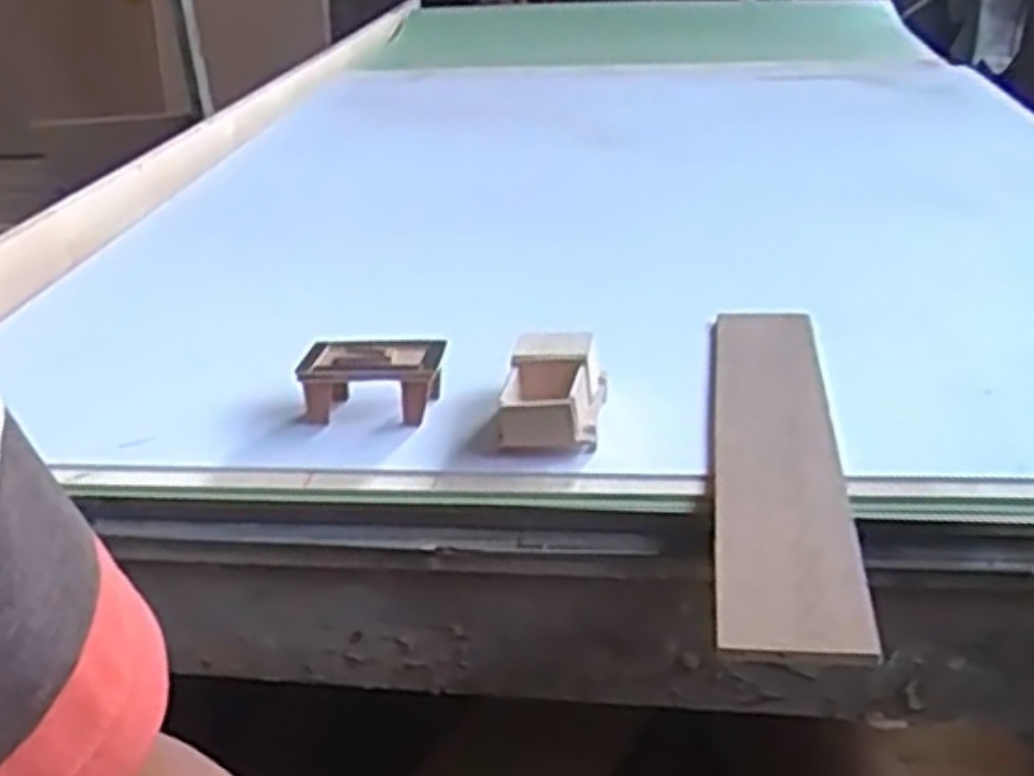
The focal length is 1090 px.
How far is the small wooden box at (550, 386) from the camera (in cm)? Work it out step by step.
Opposite edges: (550, 333), (550, 454)
Actual size ≈ 9.2 cm
Size in pixels = 454 - 333 = 121 px
Distance = focal length * actual size / size in pixels = 1090 * 9.2 / 121 = 82.9 cm
